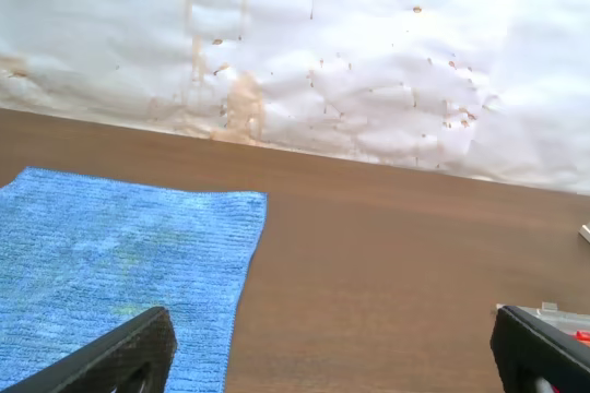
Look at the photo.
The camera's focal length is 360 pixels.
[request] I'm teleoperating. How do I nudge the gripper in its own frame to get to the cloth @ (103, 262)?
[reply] 21.8 centimetres to the left, 12.6 centimetres down, 18.2 centimetres forward
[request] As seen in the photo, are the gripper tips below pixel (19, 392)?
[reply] No
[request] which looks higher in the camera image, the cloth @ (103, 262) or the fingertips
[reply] The cloth @ (103, 262)
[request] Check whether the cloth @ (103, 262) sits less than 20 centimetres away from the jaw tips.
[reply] No
